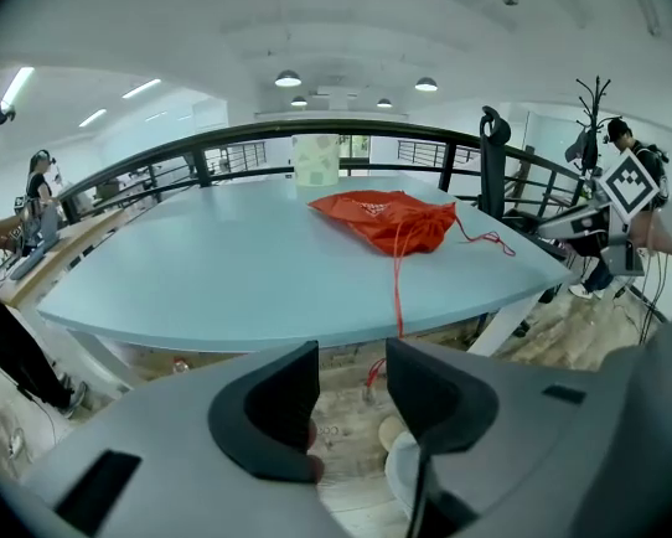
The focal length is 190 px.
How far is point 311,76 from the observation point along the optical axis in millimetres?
3713

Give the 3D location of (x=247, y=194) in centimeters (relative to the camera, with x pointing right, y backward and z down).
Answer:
(-31.5, -59.5, -25.7)

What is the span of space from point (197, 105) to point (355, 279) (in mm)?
6029

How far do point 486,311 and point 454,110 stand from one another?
5861 mm

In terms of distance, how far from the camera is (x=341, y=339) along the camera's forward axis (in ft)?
0.61

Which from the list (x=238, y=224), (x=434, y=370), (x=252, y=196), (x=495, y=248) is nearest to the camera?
(x=434, y=370)

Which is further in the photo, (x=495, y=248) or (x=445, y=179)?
(x=445, y=179)

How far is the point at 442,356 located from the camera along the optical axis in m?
0.07

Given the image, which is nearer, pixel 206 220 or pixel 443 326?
pixel 443 326

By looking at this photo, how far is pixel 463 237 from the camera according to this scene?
33.0 centimetres

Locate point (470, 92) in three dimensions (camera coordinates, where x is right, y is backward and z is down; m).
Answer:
(3.205, -2.666, -4.188)

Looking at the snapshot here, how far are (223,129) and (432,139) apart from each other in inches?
42.51

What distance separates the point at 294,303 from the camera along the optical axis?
0.21m

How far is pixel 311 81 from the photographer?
3.85 m

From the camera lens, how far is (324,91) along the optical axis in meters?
4.16

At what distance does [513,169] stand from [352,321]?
4451 millimetres

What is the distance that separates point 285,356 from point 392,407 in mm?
870

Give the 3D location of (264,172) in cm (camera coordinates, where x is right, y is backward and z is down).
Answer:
(-37.0, -85.2, -48.2)

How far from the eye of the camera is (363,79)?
3831 millimetres

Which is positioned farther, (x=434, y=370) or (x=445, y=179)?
(x=445, y=179)

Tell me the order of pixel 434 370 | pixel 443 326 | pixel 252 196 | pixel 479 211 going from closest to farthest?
pixel 434 370, pixel 443 326, pixel 479 211, pixel 252 196

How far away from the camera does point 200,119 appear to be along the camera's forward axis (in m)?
3.33

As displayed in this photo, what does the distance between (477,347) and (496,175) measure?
822mm
